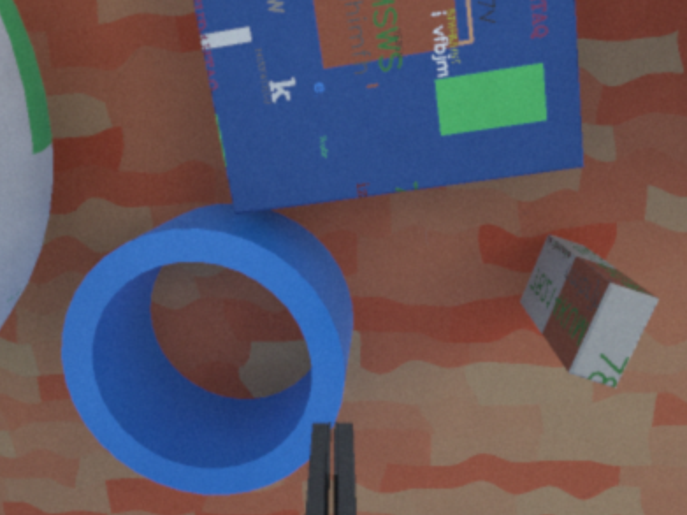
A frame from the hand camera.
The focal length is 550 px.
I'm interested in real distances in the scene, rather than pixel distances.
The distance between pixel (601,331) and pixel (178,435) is 153 mm.
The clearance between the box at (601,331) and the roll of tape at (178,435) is 67 mm.
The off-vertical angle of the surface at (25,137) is 7°.
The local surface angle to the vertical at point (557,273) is 0°.
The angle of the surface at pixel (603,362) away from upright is 90°.
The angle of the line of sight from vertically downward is 16°.
